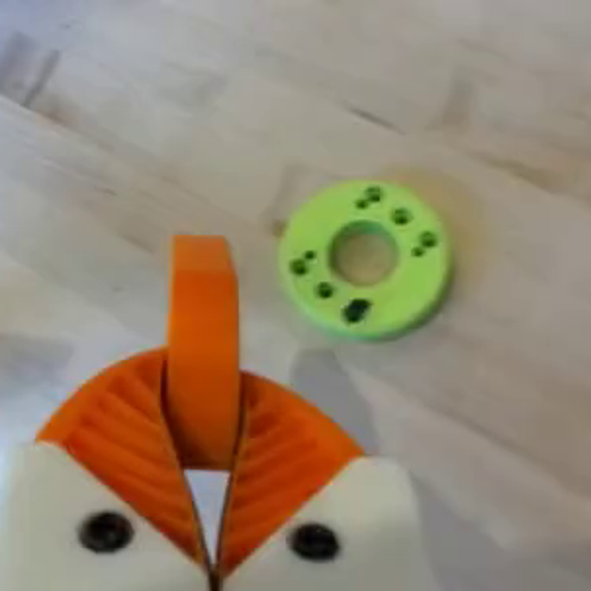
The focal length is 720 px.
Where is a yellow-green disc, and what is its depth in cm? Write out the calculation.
Position in the image: (368, 312)
Edge pixels: (278, 259), (451, 259)
Size in pixels = 451 - 278 = 173 px
Actual size: about 9.0 cm
Distance = focal length * actual size / size in pixels = 720 * 9.0 / 173 = 37.5 cm
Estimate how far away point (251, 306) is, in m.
0.41
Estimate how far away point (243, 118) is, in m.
0.44
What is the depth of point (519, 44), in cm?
41.1
